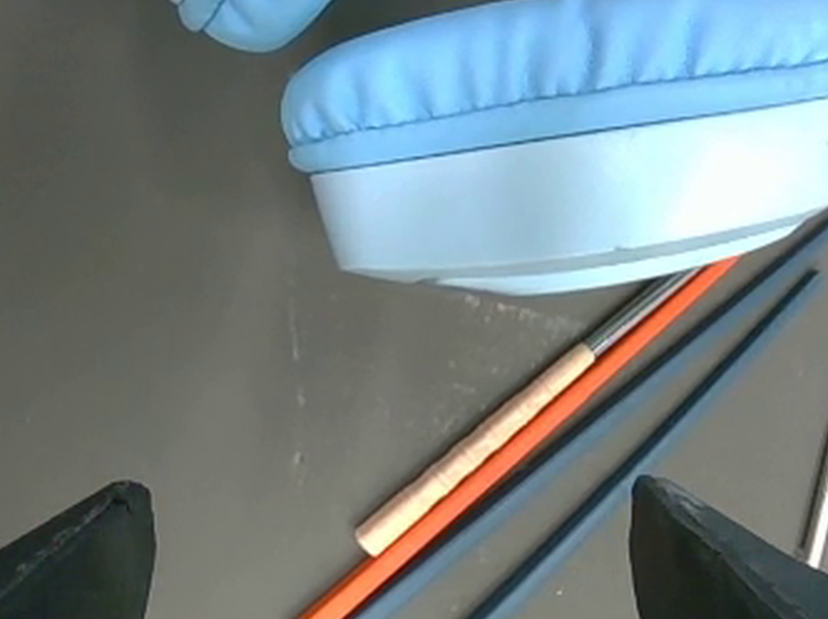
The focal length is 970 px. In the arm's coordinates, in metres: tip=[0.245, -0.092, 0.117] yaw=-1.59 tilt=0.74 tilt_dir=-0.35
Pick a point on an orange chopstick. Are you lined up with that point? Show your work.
Orange chopstick: pixel (376, 573)
Spot straight below the gripper: (277, 385)
Offset right in the image ≈ 0.025 m
Offset up in the image ≈ -0.052 m
Image right, in the arm's axes = (cos(yaw), sin(yaw)) = (cos(-1.59), sin(-1.59)) = (-0.019, -1.000)
Image up, in the arm's axes = (-sin(yaw), cos(yaw)) = (1.000, -0.019)
Move = offset right · image right + offset up · image up = 0.025 · (-0.019, -1.000) + (-0.052) · (1.000, -0.019) = (-0.052, -0.024) m
New position = tip + move = (0.245, -0.092) + (-0.052, -0.024) = (0.193, -0.116) m
Length of the move = √((-0.052)² + (-0.024)²) = 0.057 m
Lined up (within 0.02 m)? 0.057 ≥ 0.02, so no
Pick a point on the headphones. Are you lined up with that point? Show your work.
Headphones: pixel (585, 137)
Spot straight below the gripper: (277, 385)
Offset right in the image ≈ 0.038 m
Offset up in the image ≈ 0.056 m
Image right, in the arm's axes = (cos(yaw), sin(yaw)) = (cos(-1.59), sin(-1.59)) = (-0.019, -1.000)
Image up, in the arm's axes = (-sin(yaw), cos(yaw)) = (1.000, -0.019)
Move = offset right · image right + offset up · image up = 0.038 · (-0.019, -1.000) + 0.056 · (1.000, -0.019) = (0.055, -0.039) m
New position = tip + move = (0.245, -0.092) + (0.055, -0.039) = (0.300, -0.131) m
Length of the move = √(0.055² + (-0.039)²) = 0.067 m
Lined up (within 0.02 m)? 0.067 ≥ 0.02, so no
